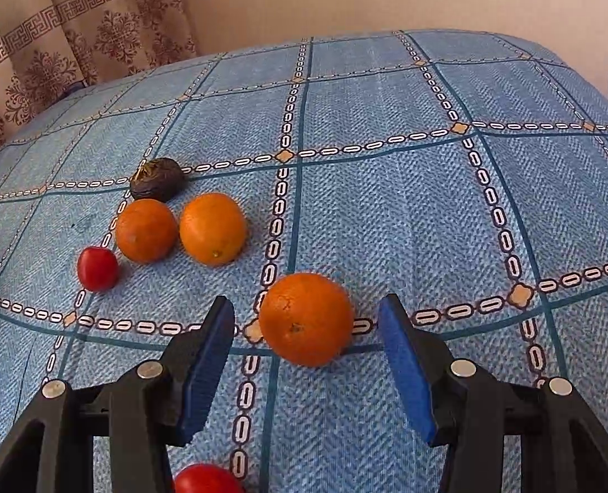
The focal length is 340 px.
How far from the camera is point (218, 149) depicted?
0.843 feet

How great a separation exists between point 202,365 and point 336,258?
0.106 m

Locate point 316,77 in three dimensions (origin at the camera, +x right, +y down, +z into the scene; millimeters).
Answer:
(13, -169, 315)

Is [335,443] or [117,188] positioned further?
[117,188]

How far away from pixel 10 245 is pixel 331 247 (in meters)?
0.287

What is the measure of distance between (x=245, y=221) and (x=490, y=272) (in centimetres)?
13.1

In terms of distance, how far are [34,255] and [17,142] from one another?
31.8 cm

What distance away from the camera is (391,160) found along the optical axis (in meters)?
0.213

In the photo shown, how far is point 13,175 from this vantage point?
30.6 cm

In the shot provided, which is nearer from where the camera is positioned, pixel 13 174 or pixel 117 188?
pixel 117 188

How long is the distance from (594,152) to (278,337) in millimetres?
250

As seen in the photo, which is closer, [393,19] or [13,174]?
[13,174]

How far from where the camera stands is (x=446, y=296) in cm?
15.0

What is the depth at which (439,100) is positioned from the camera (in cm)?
24.1

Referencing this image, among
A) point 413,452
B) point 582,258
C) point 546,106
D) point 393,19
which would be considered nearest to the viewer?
point 413,452

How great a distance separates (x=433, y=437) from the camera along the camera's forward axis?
6.5 cm

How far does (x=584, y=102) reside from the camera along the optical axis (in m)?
0.215

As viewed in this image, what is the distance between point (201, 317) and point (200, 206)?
0.191 feet

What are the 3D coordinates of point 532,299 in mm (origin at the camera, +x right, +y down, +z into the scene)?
(106, 27, 133)

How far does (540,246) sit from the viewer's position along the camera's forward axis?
14.8 cm

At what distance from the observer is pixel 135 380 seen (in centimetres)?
7.2

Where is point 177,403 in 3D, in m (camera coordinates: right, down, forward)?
(-0.029, 0.037, 0.071)

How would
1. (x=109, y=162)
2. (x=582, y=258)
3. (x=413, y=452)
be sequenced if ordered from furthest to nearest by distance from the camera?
(x=109, y=162) → (x=582, y=258) → (x=413, y=452)
